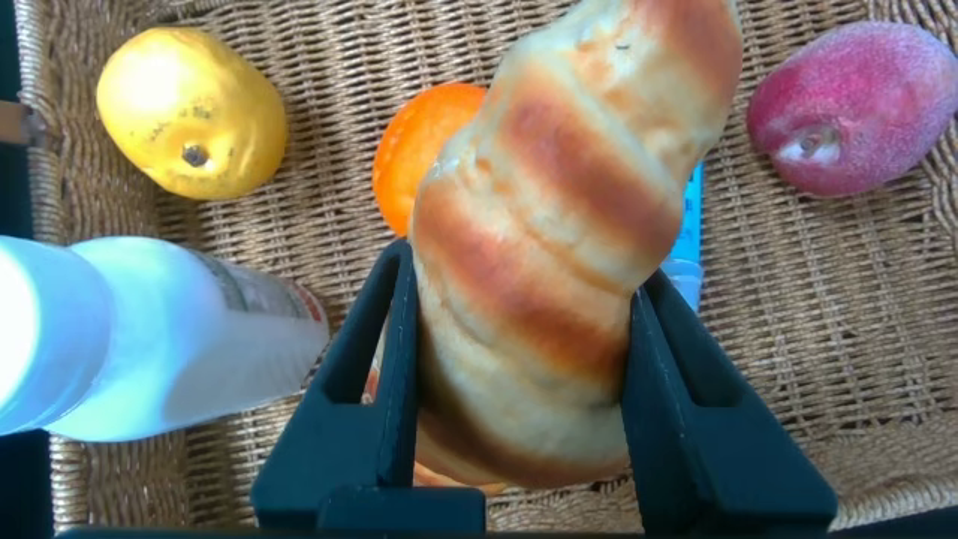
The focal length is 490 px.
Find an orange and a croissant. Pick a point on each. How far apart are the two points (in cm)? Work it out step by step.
Orange: at (419, 142), depth ≈ 18.0 cm
Croissant: at (562, 225), depth ≈ 8.4 cm
Offset in the image plane ≈ 5.4 cm
Depth offset = 18.0 - 8.4 = 9.6 cm
Total distance = sqrt(offset in the image plane^2 + depth offset^2) = sqrt(5.4^2 + 9.6^2) = 11.0 cm
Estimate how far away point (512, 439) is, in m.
0.098
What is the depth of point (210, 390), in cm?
14.2
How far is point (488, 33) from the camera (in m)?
0.258
